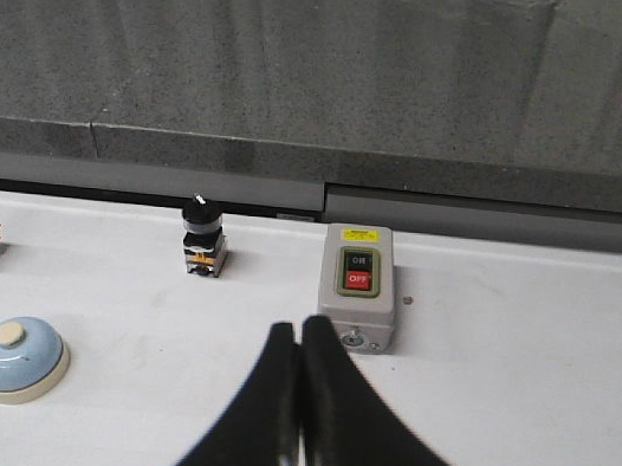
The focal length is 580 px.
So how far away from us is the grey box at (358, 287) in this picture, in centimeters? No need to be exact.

45 cm

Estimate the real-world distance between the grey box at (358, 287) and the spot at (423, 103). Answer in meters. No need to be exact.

0.24 m

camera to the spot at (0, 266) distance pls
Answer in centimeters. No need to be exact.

52 cm

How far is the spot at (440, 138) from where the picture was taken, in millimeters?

542 mm

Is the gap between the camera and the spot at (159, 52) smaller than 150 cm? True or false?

true

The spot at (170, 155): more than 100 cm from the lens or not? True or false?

false

